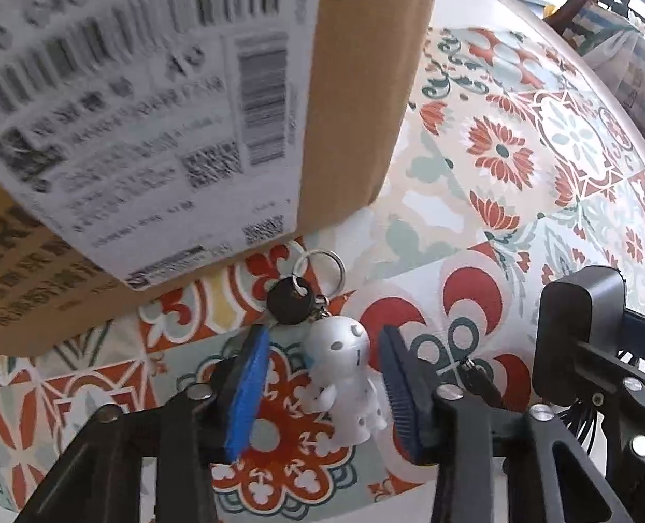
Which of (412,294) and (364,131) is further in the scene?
(412,294)

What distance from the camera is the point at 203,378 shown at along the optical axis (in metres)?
0.13

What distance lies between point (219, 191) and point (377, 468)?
5.13 inches

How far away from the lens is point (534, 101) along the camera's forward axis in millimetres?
191

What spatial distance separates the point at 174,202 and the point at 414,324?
0.11 meters

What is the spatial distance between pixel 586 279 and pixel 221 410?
13.4cm

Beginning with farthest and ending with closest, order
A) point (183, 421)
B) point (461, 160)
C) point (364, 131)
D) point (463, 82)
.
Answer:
1. point (463, 82)
2. point (461, 160)
3. point (364, 131)
4. point (183, 421)

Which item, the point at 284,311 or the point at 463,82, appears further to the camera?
the point at 463,82

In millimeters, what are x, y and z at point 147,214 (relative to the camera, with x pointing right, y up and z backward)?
(-50, 13, -80)

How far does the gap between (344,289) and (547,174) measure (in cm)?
15.9

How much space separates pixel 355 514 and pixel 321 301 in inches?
4.13

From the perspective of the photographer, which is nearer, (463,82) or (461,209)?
(461,209)

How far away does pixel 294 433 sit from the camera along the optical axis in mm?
126

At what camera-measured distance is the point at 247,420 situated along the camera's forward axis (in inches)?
3.16

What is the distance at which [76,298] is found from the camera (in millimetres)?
98

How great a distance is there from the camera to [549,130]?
0.18m

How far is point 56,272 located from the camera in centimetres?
7.8

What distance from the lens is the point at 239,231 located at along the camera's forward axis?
4.54 inches

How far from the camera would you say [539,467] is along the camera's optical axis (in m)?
0.05

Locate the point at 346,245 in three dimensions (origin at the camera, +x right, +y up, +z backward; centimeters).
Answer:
(1.2, 0.8, -15.2)

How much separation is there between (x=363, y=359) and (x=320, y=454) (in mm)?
51

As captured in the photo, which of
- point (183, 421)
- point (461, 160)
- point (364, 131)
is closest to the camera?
point (183, 421)

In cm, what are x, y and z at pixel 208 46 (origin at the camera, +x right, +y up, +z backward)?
(-2.0, 3.8, -4.4)
